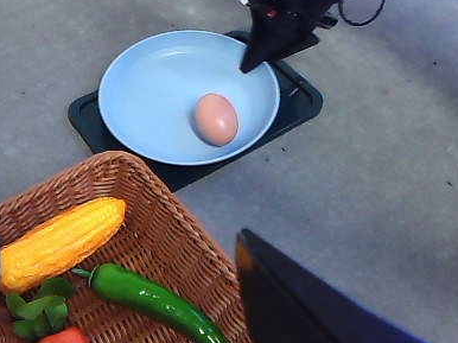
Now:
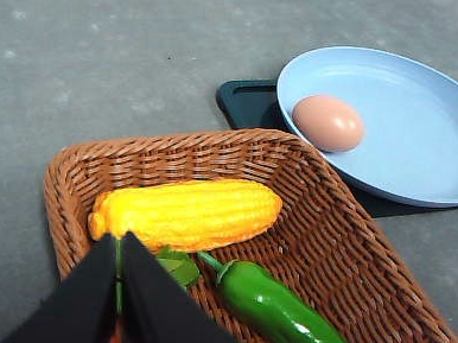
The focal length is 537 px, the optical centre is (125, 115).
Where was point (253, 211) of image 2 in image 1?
[102, 224]
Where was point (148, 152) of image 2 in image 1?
[17, 208]
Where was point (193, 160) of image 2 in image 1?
[54, 198]
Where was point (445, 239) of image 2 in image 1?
[251, 176]
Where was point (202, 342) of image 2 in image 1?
on the gripper
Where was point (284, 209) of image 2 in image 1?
[130, 205]
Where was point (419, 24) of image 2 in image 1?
out of view
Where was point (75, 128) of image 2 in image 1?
out of view
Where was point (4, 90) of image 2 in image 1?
out of view
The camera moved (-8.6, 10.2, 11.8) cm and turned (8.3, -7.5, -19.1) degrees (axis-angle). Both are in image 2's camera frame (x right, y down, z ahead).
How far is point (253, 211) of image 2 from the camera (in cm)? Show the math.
In image 1: (102, 224)
Lens distortion: small
With the camera's turn undone = (102, 224) rotated by (-8.3, 7.5, 19.1) degrees = (123, 304)
Disparity in x = 123 - 253 = -130 px
Pixels from centre = 123 - 125 = -2 px
Depth = (focal length * move right - pixels from centre * move ahead) / disparity = (537 * (-8.6) - (-2) * 11.8) / (-130) = (-4618.2 - (-23.6)) / (-130) = -4594.6 / (-130) = 35.3 cm
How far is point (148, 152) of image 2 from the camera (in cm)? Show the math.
In image 1: (17, 208)
Lens distortion: small
With the camera's turn undone = (17, 208) rotated by (-8.3, 7.5, 19.1) degrees = (48, 257)
Disparity in y = 257 - 152 = 105 px
Pixels from centre = 257 - 115 = 142 px
Depth = (focal length * move down - pixels from centre * move ahead) / disparity = (537 * 10.2 - 142 * 11.8) / 105 = (5477.4 - 1675.6) / 105 = 3801.8 / 105 = 36.2 cm
